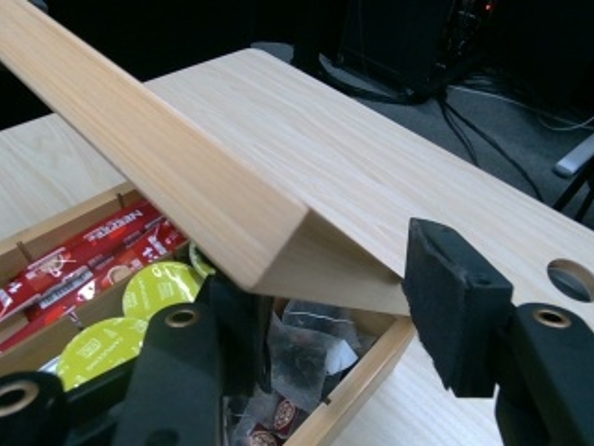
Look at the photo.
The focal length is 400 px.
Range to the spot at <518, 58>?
164.2 centimeters.
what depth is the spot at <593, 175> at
91.7 centimeters.
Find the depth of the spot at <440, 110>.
178.6 centimeters.
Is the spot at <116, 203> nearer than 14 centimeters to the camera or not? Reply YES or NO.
NO.
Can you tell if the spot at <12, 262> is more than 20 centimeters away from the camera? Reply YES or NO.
YES.
